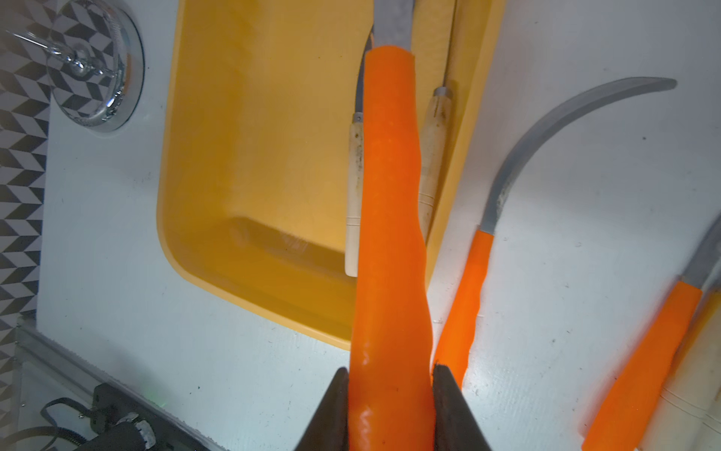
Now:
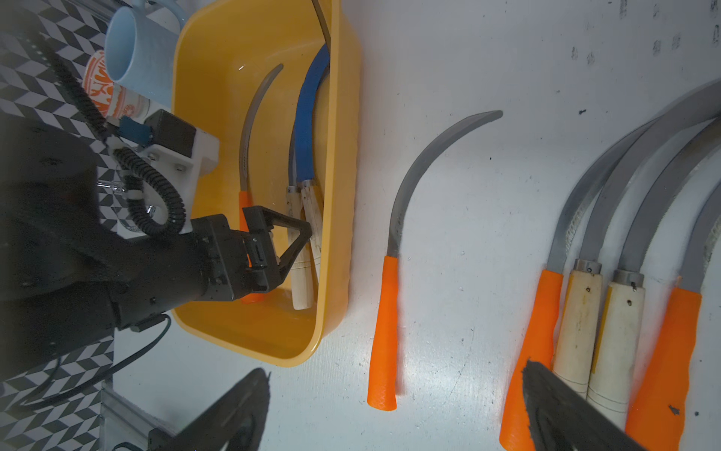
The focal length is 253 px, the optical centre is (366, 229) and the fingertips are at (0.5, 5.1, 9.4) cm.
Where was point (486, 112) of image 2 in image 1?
[654, 78]
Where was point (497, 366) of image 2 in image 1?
[588, 374]
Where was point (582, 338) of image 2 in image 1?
[720, 363]
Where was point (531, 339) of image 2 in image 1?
[646, 354]
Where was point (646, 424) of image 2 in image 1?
out of view
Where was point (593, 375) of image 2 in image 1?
[715, 402]
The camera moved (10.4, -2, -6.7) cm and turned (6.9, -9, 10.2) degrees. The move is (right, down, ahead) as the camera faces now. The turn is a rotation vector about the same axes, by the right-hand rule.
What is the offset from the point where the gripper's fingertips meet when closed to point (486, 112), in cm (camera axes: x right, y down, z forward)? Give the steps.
Match in image 1: (654, 78)
Lens distortion: small
Corrected for the turn = (654, 78) rotated by (-6.9, 9, -10.2) degrees = (697, 34)
Parallax in x = 697 − 486 = 211 px
Pixels from centre = 697 − 366 = 331 px
Depth = (focal length × move right − pixels from centre × move ahead) / parallax = (253 × 10.4 − 331 × (-6.7)) / 211 = (2631.2 − (-2217.7)) / 211 = 4848.9 / 211 = 23.0 cm
Right of the camera ≈ 10.9 cm
Down from the camera ≈ -9.9 cm
Offset = (right, down, depth) − fingertips = (10.9, -9.9, 23.0) − (0.5, 5.1, 9.4) = (10.4, -15.0, 13.6) cm
Between the fingers? no
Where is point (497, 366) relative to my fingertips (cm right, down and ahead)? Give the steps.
Match in image 1: (588, 374)
Lens distortion: small
Corrected for the turn = (588, 374) rotated by (-6.9, 9, -10.2) degrees = (729, 392)
Parallax in x = 729 − 497 = 232 px
Pixels from centre = 729 − 366 = 363 px
Depth = (focal length × move right − pixels from centre × move ahead) / parallax = (253 × 10.4 − 363 × (-6.7)) / 232 = (2631.2 − (-2432.1)) / 232 = 5063.3 / 232 = 21.8 cm
Right of the camera ≈ 11.3 cm
Down from the camera ≈ 11.0 cm
Offset = (right, down, depth) − fingertips = (11.3, 11.0, 21.8) − (0.5, 5.1, 9.4) = (10.8, 5.9, 12.4) cm
Between the fingers? no
